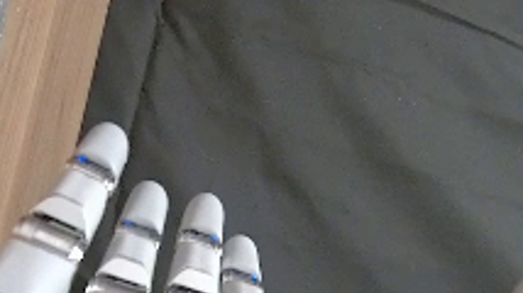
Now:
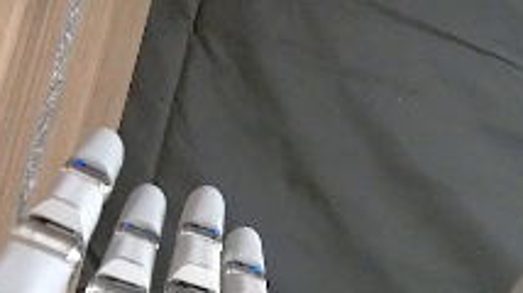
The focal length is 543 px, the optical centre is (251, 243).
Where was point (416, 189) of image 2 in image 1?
[402, 182]
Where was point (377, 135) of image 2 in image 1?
[361, 125]
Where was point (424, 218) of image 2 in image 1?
[409, 213]
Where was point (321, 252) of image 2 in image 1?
[300, 252]
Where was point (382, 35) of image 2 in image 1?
[369, 13]
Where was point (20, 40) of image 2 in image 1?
out of view
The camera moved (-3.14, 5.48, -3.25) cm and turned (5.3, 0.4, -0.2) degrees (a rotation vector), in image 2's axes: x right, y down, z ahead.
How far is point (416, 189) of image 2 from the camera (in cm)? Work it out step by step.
Match in image 1: (402, 182)
Lens distortion: small
Corrected for the turn = (402, 182) rotated by (-5.3, -0.4, 0.2) degrees = (397, 233)
Shift in y = 233 - 189 = 44 px
Pixels from centre = 233 - 243 = -10 px
Depth = (focal length * move down - pixels from centre * move ahead) / shift = (543 * 5.48 - (-10) * (-3.25)) / 44 = (2975.64 - 32.5) / 44 = 2943.14 / 44 = 66.9 cm
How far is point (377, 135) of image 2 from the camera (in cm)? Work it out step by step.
Match in image 1: (361, 125)
Lens distortion: small, but non-square pixels can throw off triangulation
Depth: about 65.9 cm
